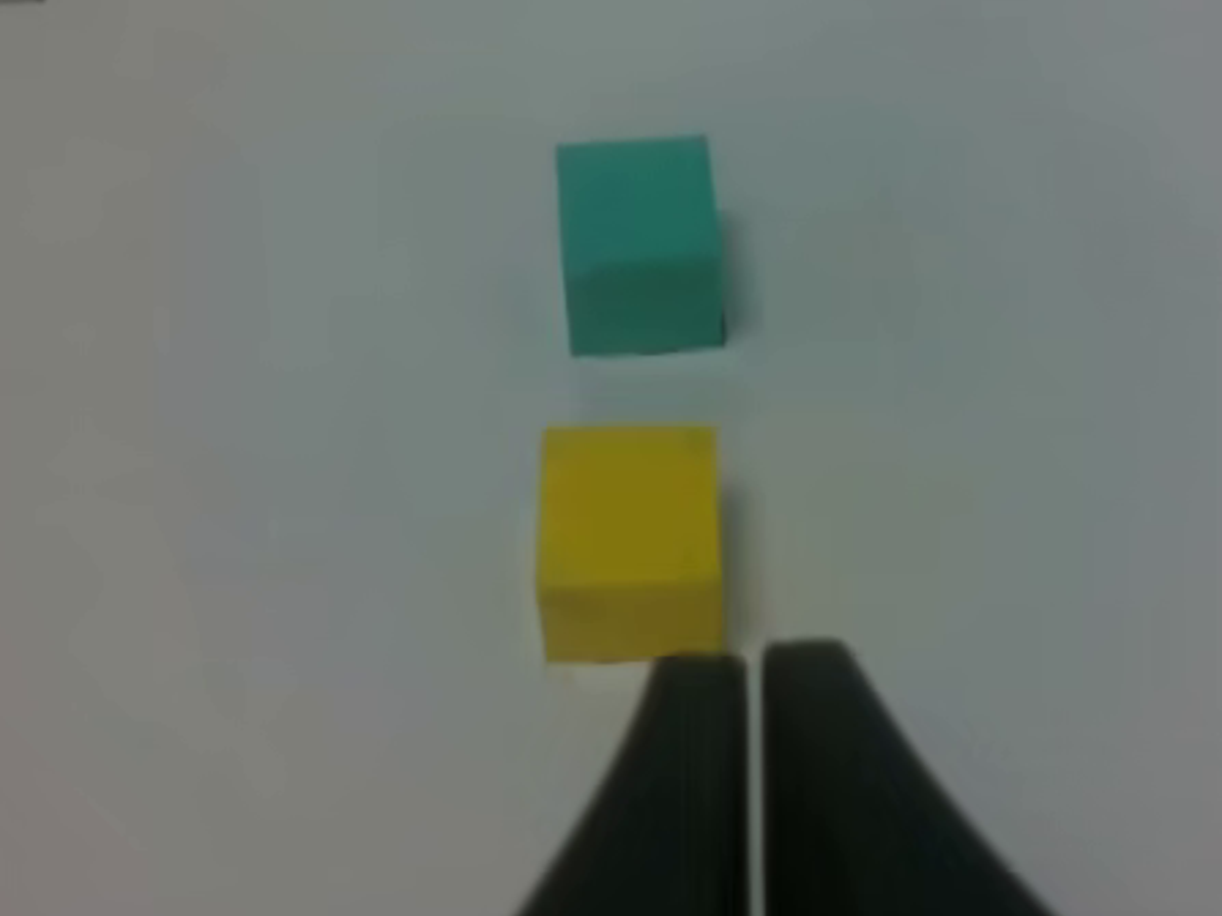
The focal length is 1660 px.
- the teal cube near <638, 241>_width: 4.0 cm.
- measured depth of the yellow cube near <630, 537>: 36.3 cm.
- real distance the teal cube near <638, 241> to the yellow cube near <630, 537>: 8.4 cm.
- the teal cube near <638, 241> depth value: 41.4 cm.
